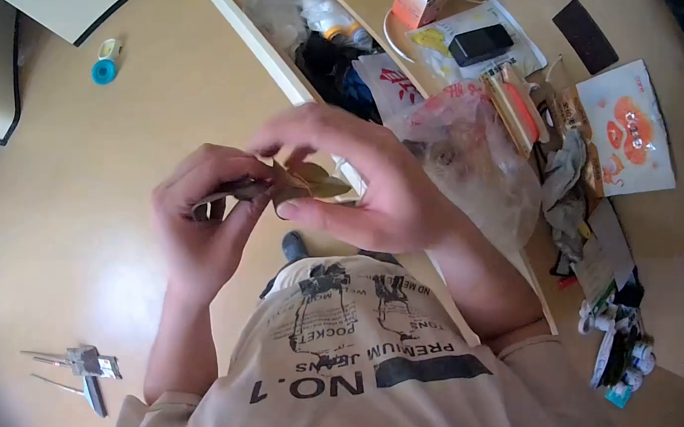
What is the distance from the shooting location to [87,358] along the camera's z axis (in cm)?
127.2

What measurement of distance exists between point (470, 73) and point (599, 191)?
34.9 cm

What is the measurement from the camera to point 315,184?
0.203 meters

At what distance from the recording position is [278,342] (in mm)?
305

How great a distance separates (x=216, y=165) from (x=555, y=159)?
23.81 inches

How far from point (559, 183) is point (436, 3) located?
1.330 ft

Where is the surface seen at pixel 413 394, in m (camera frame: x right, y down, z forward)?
(0.059, 0.143, 0.207)

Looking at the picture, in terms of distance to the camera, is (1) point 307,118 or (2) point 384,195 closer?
(1) point 307,118

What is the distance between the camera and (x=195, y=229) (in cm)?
18.7

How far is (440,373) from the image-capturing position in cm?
22.4

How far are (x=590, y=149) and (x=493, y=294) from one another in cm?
41.9

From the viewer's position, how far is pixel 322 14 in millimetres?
572

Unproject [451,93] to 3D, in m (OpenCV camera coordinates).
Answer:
(0.181, -0.196, 0.450)

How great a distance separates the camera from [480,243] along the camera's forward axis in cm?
26.3

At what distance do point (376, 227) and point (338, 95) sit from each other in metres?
0.540

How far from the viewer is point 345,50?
0.631 m

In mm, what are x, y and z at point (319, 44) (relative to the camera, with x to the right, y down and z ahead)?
(-46, -386, 618)

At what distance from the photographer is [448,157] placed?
52.2cm

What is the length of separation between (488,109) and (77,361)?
8.070 feet
